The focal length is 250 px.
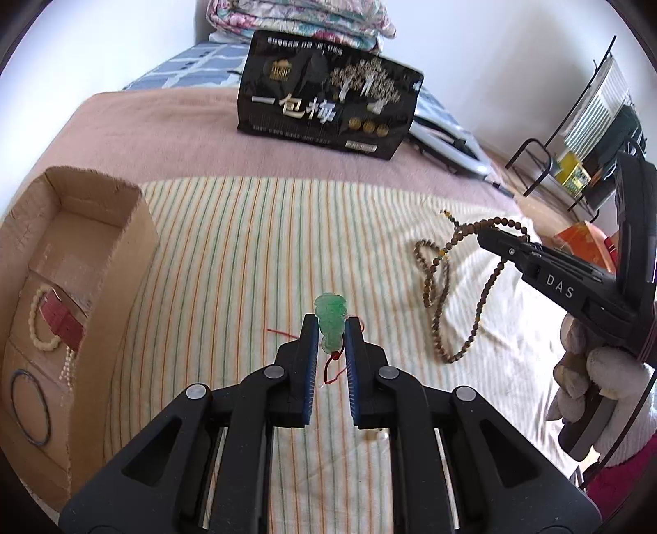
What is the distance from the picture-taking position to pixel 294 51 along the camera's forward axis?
0.233m

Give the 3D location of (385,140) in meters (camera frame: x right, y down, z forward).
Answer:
(0.079, -0.168, 0.326)

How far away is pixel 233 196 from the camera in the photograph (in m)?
0.240

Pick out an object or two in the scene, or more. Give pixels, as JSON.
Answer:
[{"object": "green pendant", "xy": [330, 316]}, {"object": "cardboard box", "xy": [78, 263]}]

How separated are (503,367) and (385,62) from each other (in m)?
0.400

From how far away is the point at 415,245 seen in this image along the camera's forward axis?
271 millimetres

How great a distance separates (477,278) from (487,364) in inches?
4.24

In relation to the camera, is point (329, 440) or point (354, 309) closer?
point (329, 440)

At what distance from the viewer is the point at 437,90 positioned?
1289 millimetres

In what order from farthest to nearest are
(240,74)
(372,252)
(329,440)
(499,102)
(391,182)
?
(499,102) > (240,74) > (391,182) > (372,252) > (329,440)

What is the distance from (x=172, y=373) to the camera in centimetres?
14.2

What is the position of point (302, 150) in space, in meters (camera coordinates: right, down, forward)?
(-0.037, -0.145, 0.314)

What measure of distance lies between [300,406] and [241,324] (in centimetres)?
12.3

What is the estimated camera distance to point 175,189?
22.2 cm

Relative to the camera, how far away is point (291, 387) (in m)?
0.075

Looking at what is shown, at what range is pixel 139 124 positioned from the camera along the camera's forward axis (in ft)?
0.870

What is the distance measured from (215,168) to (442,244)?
0.281 meters

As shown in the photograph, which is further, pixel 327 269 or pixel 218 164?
pixel 218 164
